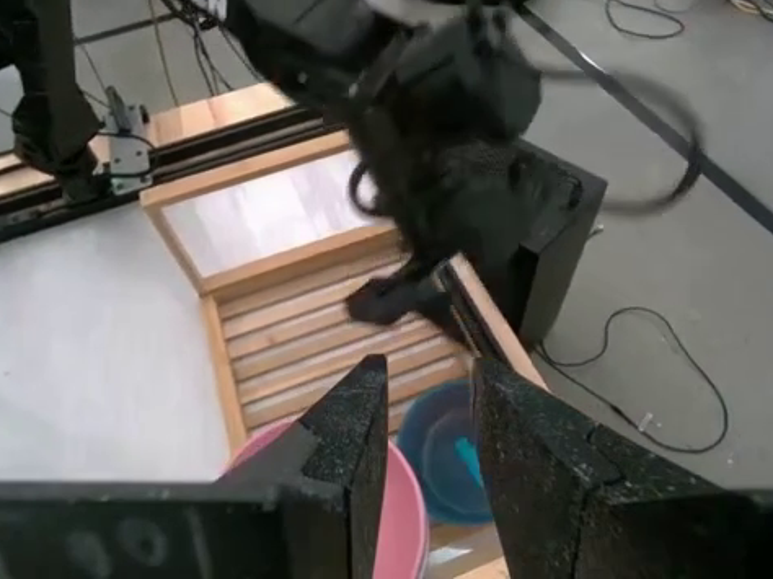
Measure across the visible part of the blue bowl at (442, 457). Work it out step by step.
Physical span ≈ 11.5 cm
Edges: (429, 389), (452, 524)
Apparent span = √((452 - 429)² + (524 - 389)²) = 137 px
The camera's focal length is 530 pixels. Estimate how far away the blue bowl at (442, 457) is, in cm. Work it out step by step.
Distance from the camera = focal length × physical span / apparent span = 530 × 11.5 / 137 = 44.5 cm
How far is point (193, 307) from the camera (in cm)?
62.4
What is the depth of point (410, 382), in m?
0.537
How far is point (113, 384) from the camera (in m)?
0.571
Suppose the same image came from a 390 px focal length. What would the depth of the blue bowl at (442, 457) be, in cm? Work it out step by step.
Distance from the camera = focal length × physical span / apparent span = 390 × 11.5 / 137 = 32.7 cm
